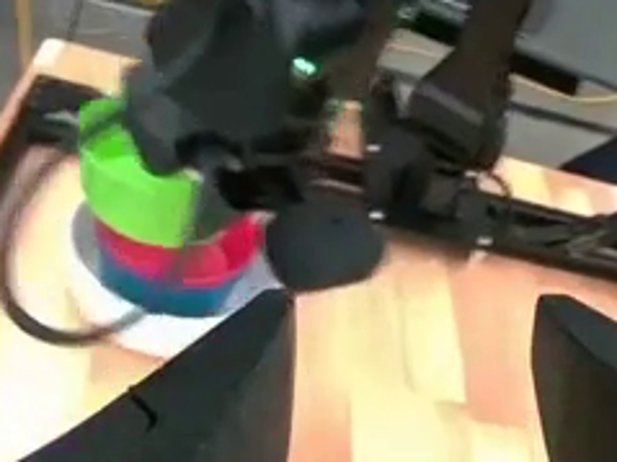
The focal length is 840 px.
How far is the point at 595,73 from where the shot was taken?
1057mm

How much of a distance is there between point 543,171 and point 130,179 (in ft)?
1.99

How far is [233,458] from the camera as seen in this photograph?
72mm

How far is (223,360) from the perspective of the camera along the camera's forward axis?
0.08m

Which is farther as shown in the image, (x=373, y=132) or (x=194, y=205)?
(x=373, y=132)

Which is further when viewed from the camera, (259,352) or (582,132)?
(582,132)

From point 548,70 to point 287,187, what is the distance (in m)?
0.74

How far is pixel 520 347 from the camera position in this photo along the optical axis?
72.1cm

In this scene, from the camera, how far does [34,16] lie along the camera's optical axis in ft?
7.87

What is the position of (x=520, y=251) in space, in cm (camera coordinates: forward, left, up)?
(81.1, -20.6, -1.9)

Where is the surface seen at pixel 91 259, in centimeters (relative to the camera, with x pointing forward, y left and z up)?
(58.0, 14.8, -1.9)

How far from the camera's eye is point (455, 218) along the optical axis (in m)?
0.78

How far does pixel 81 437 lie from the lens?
2.67 inches

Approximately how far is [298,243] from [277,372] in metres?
0.33

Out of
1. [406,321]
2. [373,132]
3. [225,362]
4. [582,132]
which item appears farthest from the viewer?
[582,132]

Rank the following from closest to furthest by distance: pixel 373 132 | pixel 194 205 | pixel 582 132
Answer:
pixel 194 205 → pixel 373 132 → pixel 582 132

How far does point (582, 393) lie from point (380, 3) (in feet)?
0.89

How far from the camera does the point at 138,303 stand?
1.825ft

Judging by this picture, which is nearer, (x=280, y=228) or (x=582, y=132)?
(x=280, y=228)

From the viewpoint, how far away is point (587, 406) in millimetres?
87

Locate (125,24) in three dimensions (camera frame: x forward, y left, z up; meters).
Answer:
(2.492, 0.548, 0.621)

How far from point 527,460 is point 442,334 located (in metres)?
0.13

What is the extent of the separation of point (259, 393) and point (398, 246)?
70.5cm
